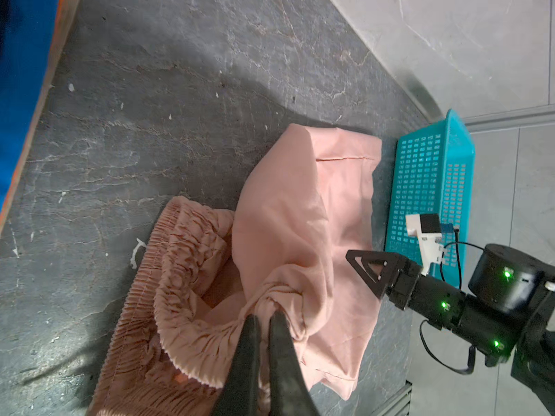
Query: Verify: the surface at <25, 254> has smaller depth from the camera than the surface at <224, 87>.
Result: yes
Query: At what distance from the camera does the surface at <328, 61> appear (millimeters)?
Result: 366mm
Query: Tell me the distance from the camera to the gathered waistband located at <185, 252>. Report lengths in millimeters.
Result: 206mm
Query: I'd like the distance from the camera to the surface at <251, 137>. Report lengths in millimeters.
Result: 279mm
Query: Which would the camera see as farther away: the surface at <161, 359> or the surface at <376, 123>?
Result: the surface at <376, 123>
